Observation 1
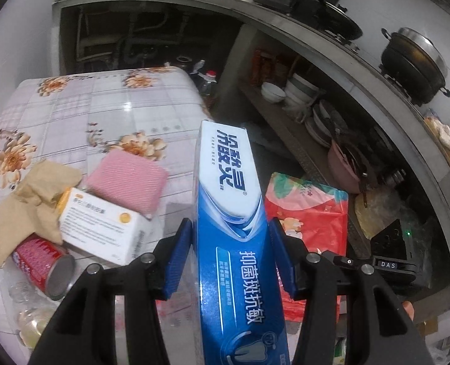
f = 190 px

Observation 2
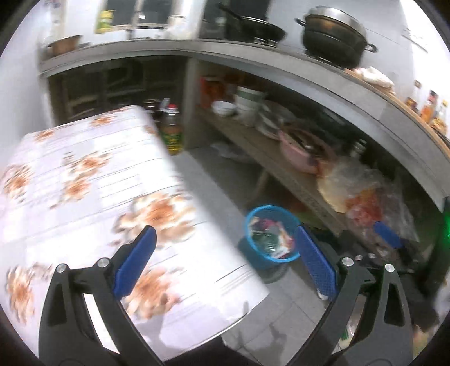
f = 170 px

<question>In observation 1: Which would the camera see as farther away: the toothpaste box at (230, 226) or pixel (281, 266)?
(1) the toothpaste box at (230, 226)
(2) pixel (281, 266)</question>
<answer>1</answer>
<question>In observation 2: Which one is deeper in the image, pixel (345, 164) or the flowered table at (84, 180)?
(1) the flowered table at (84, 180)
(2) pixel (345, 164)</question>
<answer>2</answer>
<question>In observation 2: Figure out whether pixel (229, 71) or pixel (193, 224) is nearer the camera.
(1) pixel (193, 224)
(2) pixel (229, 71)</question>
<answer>1</answer>
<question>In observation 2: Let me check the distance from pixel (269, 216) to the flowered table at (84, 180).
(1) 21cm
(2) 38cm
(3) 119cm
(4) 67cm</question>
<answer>4</answer>
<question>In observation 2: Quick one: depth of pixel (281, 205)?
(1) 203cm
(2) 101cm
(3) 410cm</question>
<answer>2</answer>
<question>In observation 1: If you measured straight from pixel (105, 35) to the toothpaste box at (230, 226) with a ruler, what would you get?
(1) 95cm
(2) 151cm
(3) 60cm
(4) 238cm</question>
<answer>2</answer>
